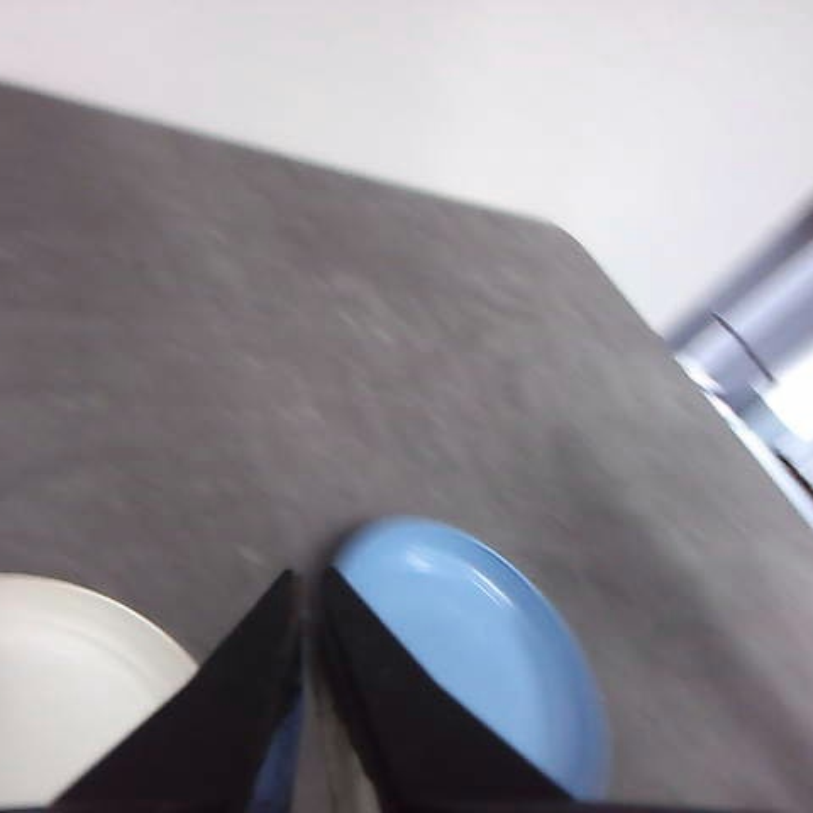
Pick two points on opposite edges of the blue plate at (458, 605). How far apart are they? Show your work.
Actual size ≈ 21.7 cm
Opposite edges: (374, 523), (609, 758)
Size in pixels = √((609 − 374)² + (758 − 523)²) = 332 px
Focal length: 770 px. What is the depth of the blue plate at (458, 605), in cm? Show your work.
Distance = focal length × actual size / size in pixels = 770 × 21.7 / 332 = 50.3 cm
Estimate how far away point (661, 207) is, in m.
1.195
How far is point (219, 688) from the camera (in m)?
0.085
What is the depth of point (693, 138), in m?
1.083
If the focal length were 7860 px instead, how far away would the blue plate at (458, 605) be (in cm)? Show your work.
Distance = focal length × actual size / size in pixels = 7860 × 21.7 / 332 = 513.7 cm
